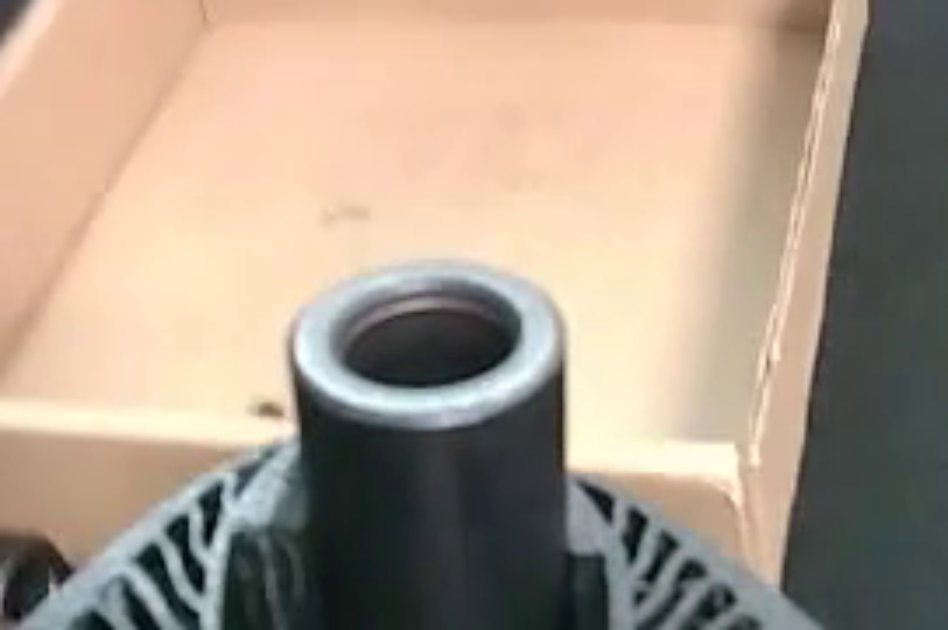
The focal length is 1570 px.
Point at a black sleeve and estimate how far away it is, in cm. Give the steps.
Location: (425, 523)
Edge pixels: (305, 529), (564, 534)
Size in pixels = √((564 − 305)² + (534 − 529)²) = 259 px
Real size ≈ 1.9 cm
Depth = focal length × real size ÷ size in pixels = 1570 × 1.9 ÷ 259 = 11.5 cm
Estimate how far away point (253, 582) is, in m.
0.116
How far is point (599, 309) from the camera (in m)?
0.275
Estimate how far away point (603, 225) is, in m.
0.289
